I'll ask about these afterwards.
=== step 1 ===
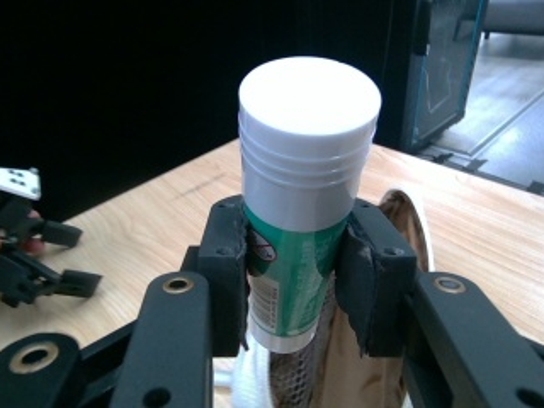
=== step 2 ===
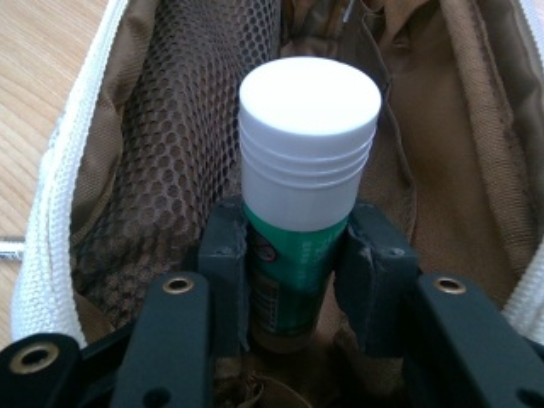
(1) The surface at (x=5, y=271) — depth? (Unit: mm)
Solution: 163 millimetres
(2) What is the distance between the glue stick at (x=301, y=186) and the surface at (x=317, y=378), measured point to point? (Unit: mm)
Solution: 92 millimetres
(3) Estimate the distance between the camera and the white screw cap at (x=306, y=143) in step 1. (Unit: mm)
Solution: 66 millimetres
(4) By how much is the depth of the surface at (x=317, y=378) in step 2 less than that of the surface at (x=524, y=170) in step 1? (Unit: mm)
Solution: 1428 millimetres
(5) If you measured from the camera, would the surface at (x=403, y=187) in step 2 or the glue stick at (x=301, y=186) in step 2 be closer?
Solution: The glue stick at (x=301, y=186) in step 2
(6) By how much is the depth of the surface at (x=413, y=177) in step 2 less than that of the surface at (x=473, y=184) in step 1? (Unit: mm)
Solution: 268 millimetres
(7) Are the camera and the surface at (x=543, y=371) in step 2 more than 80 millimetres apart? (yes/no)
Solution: No
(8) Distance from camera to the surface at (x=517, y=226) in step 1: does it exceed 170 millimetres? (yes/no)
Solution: Yes
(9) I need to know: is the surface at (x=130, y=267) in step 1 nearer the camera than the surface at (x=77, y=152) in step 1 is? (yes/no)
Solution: Yes
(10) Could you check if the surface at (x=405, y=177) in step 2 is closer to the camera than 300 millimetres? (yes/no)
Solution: Yes
